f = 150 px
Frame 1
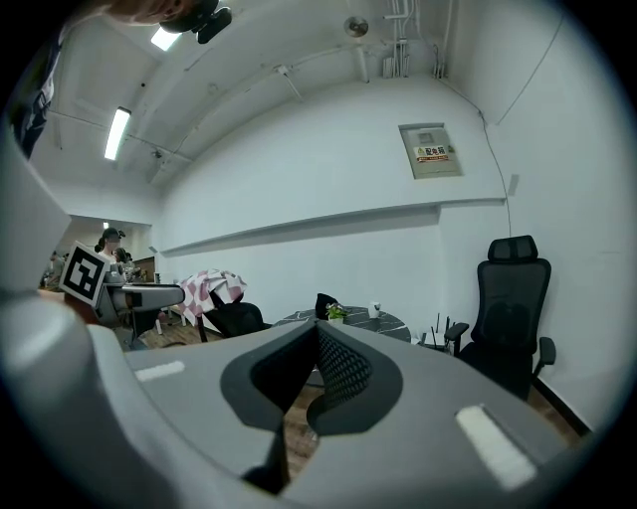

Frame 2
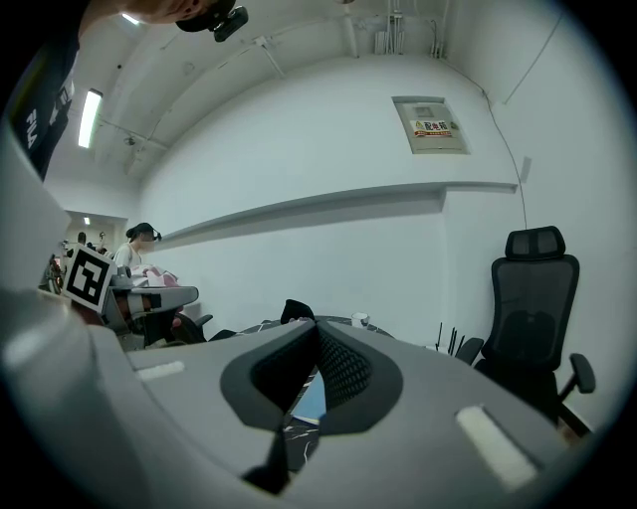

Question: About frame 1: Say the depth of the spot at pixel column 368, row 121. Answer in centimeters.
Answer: 107.1

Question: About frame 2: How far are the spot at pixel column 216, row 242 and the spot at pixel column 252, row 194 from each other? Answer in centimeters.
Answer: 67.5

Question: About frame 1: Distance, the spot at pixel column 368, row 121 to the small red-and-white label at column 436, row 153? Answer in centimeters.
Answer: 65.0

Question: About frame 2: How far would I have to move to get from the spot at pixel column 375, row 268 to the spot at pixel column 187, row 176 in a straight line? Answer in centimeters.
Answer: 212.5

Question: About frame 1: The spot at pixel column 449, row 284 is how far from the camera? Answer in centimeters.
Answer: 92.7

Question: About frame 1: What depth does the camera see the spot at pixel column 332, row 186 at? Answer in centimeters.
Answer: 117.0

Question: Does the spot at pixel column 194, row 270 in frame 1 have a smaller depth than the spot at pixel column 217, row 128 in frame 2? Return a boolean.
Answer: False

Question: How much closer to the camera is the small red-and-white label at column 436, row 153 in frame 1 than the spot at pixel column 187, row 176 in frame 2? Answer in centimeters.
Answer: 35.0

